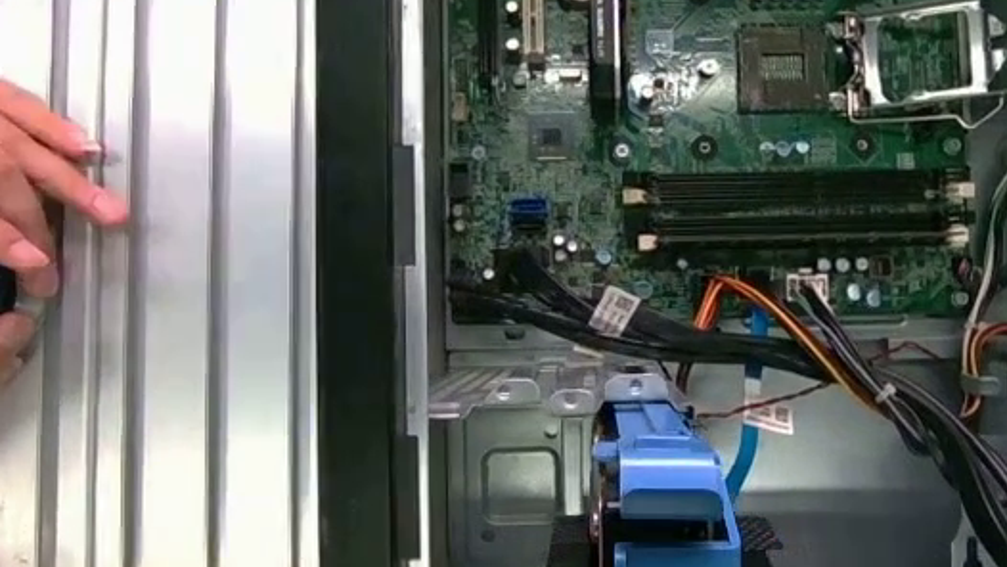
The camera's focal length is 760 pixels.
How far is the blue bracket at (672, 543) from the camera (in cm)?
12.3
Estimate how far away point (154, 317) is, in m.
0.369
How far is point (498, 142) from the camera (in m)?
0.357
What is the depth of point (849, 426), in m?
0.372
